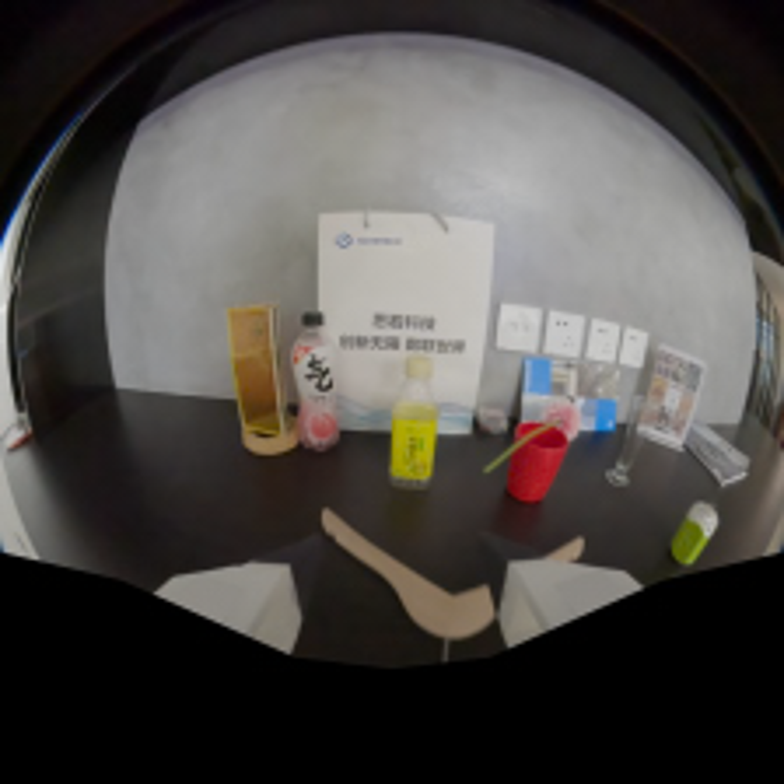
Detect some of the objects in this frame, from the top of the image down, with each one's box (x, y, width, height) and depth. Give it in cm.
white paper bag: [318, 214, 176, 220], 41.3 cm
white wall socket: [497, 304, 45, 50], 51.6 cm
white wall socket: [542, 312, 42, 45], 51.2 cm
pink drink bottle: [290, 312, 50, 140], 39.7 cm
white wall socket: [584, 318, 36, 46], 51.0 cm
white wall socket: [620, 326, 28, 42], 50.3 cm
yellow drink bottle: [388, 357, 50, 133], 34.7 cm
blue and white box: [522, 357, 98, 73], 54.0 cm
clear glass vase: [606, 396, 42, 90], 35.4 cm
pink flower: [542, 399, 39, 42], 37.5 cm
red plastic cup: [508, 424, 59, 80], 33.6 cm
wooden spatula: [322, 508, 175, 132], 21.2 cm

